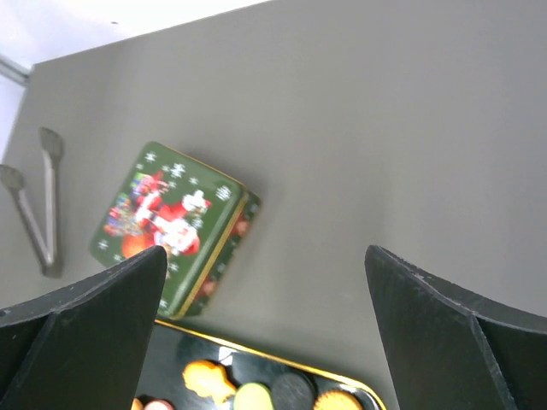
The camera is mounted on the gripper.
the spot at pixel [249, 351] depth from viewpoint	14 in.
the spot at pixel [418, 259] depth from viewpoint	13 in.
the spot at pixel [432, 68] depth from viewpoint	15 in.
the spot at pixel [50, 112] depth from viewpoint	26 in.
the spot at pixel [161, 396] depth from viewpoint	16 in.
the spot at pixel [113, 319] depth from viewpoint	4 in.
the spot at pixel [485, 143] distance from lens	13 in.
